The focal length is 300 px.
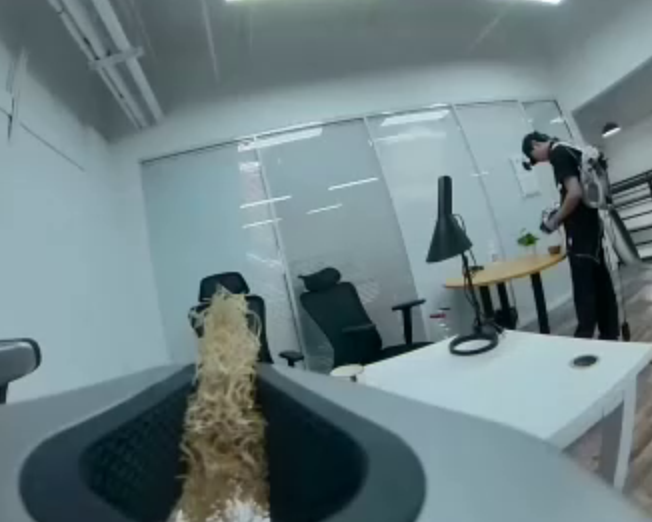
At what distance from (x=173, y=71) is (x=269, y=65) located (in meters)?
1.008

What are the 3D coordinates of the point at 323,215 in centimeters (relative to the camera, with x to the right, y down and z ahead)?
(-1.9, -39.8, 265.0)

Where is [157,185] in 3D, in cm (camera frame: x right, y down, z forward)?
(-148.7, -67.2, 233.8)

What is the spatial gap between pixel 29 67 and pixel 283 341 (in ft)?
9.030

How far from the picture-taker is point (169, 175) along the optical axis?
2.368 meters

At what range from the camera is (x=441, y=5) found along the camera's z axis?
2.905 m

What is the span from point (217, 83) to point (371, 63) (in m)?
1.670

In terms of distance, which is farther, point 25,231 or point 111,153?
point 111,153

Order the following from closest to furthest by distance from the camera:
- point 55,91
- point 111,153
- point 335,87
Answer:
point 55,91, point 111,153, point 335,87

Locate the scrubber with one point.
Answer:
[223, 411]

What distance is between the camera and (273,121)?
261.9cm

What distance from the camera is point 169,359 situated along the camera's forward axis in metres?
2.265

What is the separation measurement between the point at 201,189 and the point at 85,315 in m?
1.444

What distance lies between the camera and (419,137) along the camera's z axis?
116.31 inches

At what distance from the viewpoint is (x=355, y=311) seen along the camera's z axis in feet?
7.440

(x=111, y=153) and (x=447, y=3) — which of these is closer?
(x=111, y=153)

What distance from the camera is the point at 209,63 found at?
2509 mm

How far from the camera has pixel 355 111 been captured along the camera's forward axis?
9.260 feet
